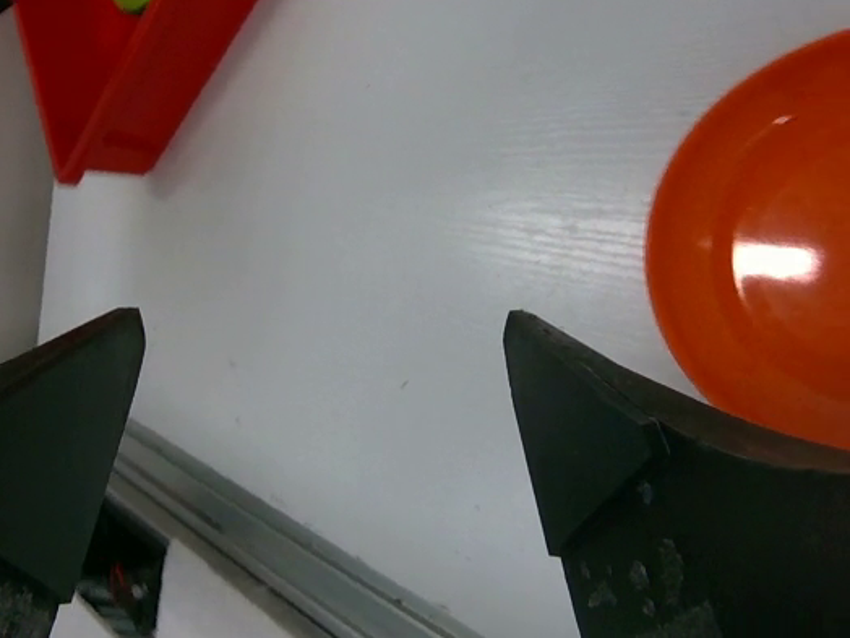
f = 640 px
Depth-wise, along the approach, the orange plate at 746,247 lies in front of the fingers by 7.2 cm.
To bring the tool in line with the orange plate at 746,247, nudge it right.
